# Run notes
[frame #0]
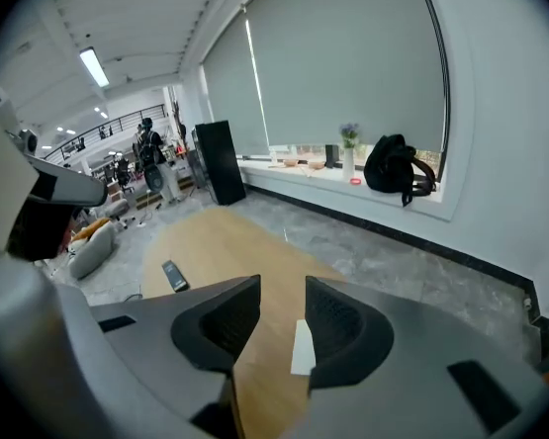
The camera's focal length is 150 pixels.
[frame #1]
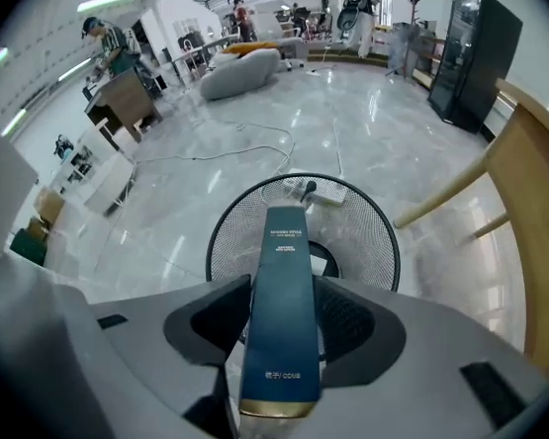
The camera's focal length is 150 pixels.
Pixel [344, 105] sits 77 centimeters from the camera.
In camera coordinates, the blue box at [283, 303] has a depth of 9 centimeters.
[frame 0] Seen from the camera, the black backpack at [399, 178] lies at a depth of 65 centimeters.
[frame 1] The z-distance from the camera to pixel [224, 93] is 114 centimeters.
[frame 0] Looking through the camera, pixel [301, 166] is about 149 centimeters away.
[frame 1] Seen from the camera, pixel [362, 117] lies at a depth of 68 centimeters.
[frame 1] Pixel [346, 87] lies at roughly 93 centimeters from the camera.
